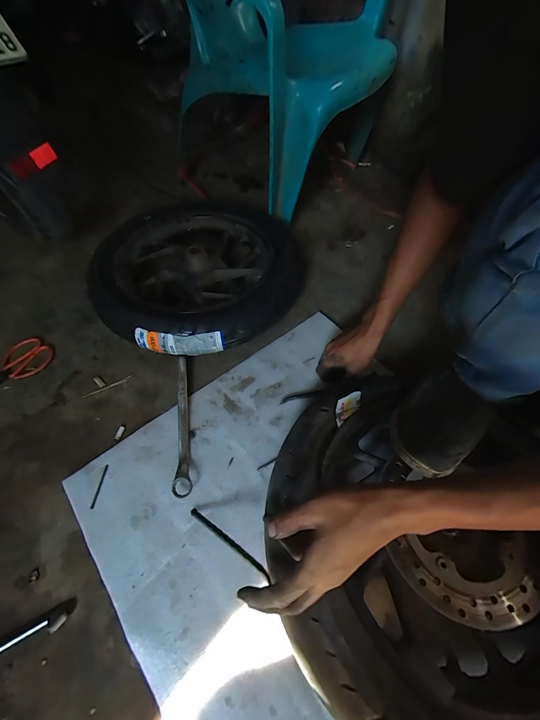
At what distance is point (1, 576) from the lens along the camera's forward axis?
464 millimetres

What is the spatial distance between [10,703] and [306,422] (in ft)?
1.77

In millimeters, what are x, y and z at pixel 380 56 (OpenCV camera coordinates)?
(271, -742, 732)

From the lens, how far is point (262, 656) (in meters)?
0.42

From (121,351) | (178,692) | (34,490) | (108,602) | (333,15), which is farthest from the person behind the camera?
(333,15)

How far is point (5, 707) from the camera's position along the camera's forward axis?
0.39 m

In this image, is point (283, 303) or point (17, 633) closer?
point (17, 633)

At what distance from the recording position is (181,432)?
58.1 centimetres

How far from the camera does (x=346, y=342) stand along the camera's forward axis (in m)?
0.55

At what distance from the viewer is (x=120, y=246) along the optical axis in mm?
758

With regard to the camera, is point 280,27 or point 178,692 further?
point 280,27

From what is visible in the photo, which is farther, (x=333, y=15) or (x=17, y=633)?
(x=333, y=15)

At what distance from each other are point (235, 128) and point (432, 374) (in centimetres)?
120.0

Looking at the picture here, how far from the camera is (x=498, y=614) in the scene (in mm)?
344

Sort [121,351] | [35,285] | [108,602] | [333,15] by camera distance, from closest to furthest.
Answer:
[108,602], [121,351], [35,285], [333,15]

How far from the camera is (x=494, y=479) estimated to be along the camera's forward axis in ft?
0.87

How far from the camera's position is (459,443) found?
393mm

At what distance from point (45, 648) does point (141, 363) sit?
1.578 feet

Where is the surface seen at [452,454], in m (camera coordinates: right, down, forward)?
(0.234, 0.122, 0.385)

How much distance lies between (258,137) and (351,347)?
1069 millimetres

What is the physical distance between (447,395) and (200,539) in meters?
0.45

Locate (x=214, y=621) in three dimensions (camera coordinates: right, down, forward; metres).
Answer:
(-0.081, 0.380, 0.434)

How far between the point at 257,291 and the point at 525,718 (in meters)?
0.68
